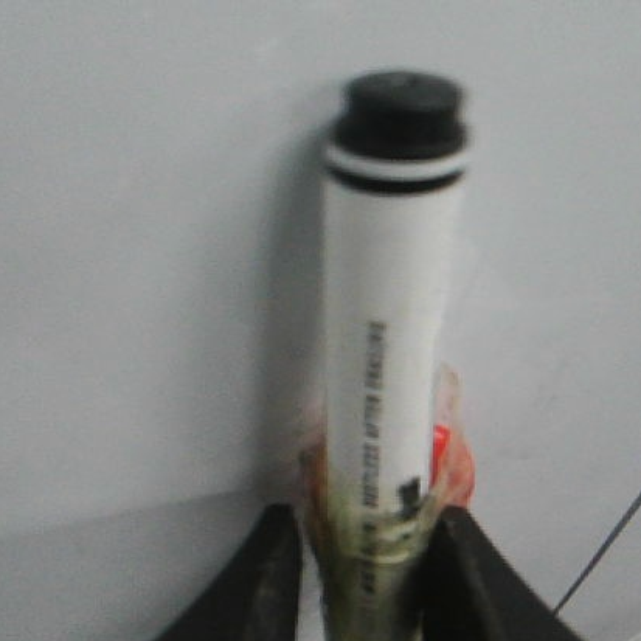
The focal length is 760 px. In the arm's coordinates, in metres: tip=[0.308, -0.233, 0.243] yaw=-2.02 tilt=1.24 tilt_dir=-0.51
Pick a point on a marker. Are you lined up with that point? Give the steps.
Marker: at (394, 154)
Where the gripper would land if lowered vertically: (364, 559)
Offset right in the picture ≈ -0.012 m (as if seen from straight overhead; perspective puts the point's pixel right of the landing spot)
Offset up in the picture ≈ 0.006 m
Picture right, in the arm's axes = (cos(yaw), sin(yaw)) = (cos(-2.02), sin(-2.02)) = (-0.434, -0.901)
Picture up, in the arm's axes = (-sin(yaw), cos(yaw)) = (0.901, -0.434)
Move = offset right × picture right + offset up × picture up = -0.012 × (-0.434, -0.901) + 0.006 × (0.901, -0.434) = (0.011, 0.008) m
Target = tip + move = (0.308, -0.233) + (0.011, 0.008) = (0.319, -0.225) m
Length of the move = √(0.011² + 0.008²) = 0.014 m
Lined up (within 0.02 m)? 0.014 < 0.02, so yes
